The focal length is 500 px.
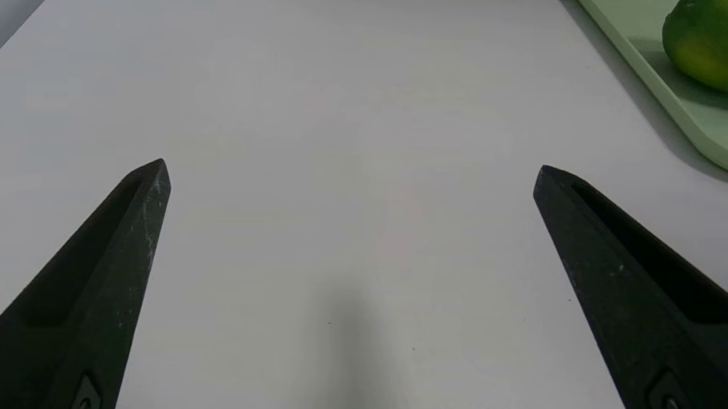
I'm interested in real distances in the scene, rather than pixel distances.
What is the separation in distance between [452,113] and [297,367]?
0.18 meters

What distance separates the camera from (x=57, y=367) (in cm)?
6.3

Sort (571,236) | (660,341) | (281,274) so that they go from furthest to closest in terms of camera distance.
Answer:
(281,274)
(571,236)
(660,341)

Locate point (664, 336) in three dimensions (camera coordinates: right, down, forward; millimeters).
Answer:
(47, 21, 84)

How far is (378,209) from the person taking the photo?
0.23 meters

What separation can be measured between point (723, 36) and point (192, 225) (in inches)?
11.85

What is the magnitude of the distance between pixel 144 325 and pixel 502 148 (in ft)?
0.64

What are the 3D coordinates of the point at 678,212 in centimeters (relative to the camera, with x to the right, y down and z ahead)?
(14.7, 0.3, 24.8)

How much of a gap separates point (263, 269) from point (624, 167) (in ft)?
0.63

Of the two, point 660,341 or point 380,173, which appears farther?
point 380,173

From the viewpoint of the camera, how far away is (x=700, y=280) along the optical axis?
0.294 ft

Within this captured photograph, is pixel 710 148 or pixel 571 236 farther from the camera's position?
pixel 710 148

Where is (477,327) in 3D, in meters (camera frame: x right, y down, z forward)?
(0.043, 0.047, 0.196)

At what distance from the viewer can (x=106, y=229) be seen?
0.294 ft

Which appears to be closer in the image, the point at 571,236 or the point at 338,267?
the point at 571,236

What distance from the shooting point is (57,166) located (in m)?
0.24

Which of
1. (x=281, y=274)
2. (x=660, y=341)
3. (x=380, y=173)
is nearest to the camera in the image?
(x=660, y=341)

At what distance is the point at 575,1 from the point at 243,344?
1.246ft

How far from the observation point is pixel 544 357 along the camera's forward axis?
0.19m

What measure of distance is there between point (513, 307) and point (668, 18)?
23.5cm

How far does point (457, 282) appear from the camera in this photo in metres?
0.21

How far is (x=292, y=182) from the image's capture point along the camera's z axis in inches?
9.55

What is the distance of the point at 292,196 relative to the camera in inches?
9.26
